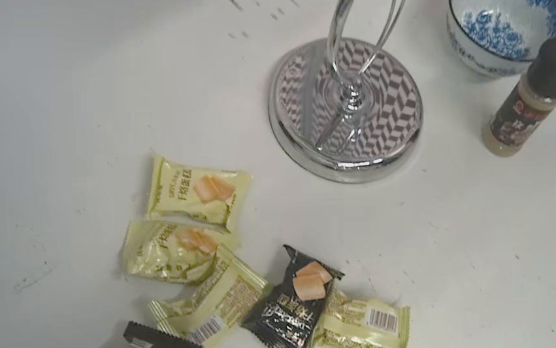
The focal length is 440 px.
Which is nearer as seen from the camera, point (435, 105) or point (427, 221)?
point (427, 221)

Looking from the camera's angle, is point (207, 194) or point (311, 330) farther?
point (207, 194)

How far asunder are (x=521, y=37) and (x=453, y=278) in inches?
10.34

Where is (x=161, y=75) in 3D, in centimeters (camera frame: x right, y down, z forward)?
(-11.5, -8.9, 44.9)

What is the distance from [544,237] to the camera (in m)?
0.400

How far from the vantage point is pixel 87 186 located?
0.387 meters

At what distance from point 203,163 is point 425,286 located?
0.219 m

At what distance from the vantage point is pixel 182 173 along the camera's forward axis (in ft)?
1.249

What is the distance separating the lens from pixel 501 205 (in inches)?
16.19

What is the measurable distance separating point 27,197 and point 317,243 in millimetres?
252

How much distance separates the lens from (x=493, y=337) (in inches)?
13.86

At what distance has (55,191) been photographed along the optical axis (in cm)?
38.3

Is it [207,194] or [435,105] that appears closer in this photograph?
[207,194]

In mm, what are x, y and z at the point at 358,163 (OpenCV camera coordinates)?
(75, -7, 402)

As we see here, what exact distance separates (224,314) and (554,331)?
0.277 meters

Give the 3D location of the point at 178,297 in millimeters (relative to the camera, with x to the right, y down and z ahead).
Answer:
(-79, 94, 347)

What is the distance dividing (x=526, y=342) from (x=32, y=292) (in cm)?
40.1

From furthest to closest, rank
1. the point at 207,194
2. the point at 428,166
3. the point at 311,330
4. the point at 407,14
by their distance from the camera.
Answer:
the point at 407,14, the point at 428,166, the point at 207,194, the point at 311,330

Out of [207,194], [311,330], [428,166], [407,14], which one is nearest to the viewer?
[311,330]

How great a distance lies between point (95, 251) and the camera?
36.0 centimetres

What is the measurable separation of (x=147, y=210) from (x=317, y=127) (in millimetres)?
167

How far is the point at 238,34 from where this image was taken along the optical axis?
1.576 ft

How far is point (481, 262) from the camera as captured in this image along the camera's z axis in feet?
1.253
